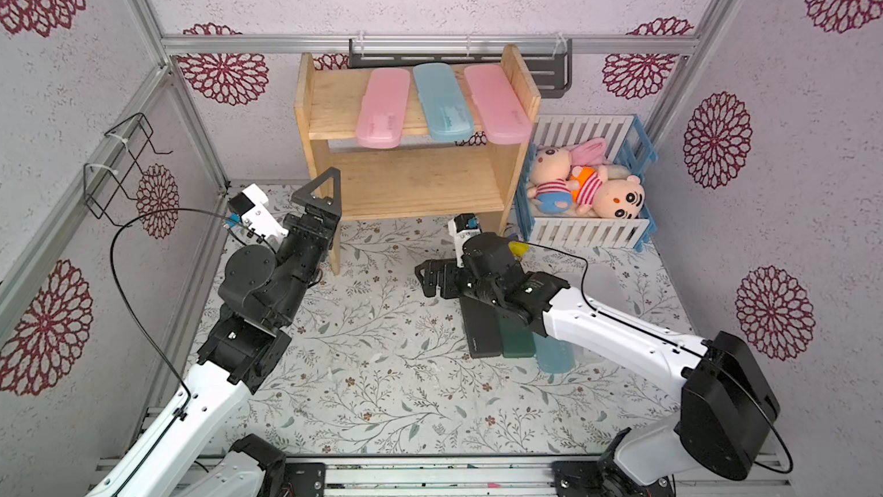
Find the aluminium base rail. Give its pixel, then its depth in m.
(568, 493), 0.741 m
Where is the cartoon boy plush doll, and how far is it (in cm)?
(595, 195), 105.1 cm
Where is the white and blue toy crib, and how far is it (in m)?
(630, 152), 1.154 m
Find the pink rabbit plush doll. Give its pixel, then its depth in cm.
(551, 191), 107.0 cm
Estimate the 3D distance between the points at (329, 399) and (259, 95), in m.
0.735
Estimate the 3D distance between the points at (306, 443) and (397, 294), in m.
0.362
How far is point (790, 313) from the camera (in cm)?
76.2
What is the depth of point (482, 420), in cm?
83.2
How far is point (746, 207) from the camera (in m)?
0.856
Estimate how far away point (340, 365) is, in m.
0.897
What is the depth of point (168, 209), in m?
1.019
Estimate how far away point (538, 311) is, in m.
0.580
